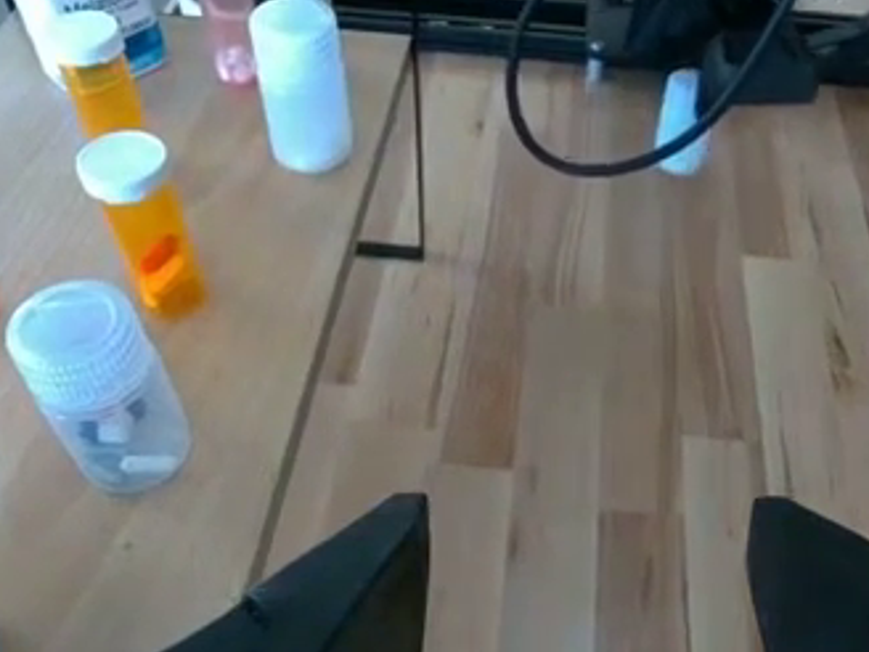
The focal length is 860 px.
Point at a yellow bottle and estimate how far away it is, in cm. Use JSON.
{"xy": [83, 35], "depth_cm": 31.0}
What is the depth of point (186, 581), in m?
0.247
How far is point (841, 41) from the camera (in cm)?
65.1
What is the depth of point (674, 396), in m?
0.482
